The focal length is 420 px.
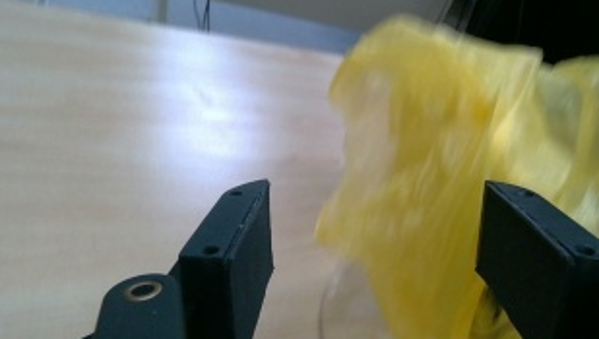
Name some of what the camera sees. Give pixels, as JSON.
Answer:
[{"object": "yellow bag", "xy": [454, 148]}]

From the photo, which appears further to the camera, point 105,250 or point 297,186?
point 297,186

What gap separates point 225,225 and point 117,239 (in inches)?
8.08

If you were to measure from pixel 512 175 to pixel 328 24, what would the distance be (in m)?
1.761

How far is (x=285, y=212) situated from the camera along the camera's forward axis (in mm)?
319

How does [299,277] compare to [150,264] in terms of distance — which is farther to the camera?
[299,277]

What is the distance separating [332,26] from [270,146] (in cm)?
154.1

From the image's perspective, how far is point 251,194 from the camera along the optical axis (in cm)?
9.6

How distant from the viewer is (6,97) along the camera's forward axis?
1.105ft

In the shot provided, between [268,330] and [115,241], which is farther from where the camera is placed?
[115,241]

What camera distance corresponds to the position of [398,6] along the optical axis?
1.840 m

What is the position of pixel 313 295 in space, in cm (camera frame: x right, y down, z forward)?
(0.9, 8.0, 26.5)

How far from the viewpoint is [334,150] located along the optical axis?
408 millimetres

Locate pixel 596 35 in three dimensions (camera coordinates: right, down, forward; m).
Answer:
(0.877, -0.397, 1.175)

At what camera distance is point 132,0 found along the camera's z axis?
217.7cm

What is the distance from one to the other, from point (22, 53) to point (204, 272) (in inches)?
16.04

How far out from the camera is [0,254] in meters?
0.234

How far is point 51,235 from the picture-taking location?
251 millimetres
